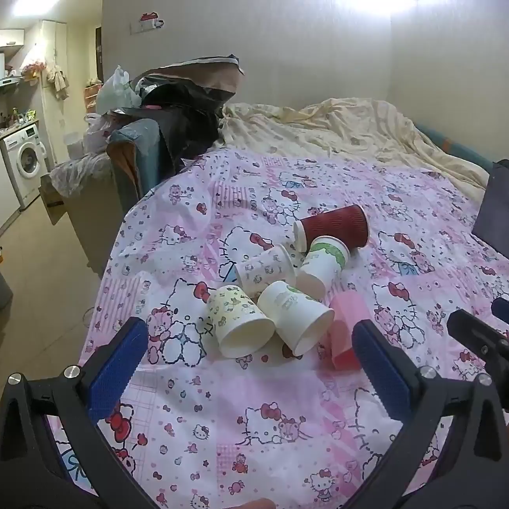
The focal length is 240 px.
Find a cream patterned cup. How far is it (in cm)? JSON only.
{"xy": [236, 325], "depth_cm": 24.8}
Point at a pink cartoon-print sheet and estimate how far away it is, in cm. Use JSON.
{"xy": [248, 411], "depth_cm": 22.5}
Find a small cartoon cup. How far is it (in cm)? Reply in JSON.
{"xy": [268, 270], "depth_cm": 32.4}
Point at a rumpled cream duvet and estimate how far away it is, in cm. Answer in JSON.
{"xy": [346, 125], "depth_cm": 121.8}
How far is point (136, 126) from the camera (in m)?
0.46
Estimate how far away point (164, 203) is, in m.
0.47
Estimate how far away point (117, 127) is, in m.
0.65
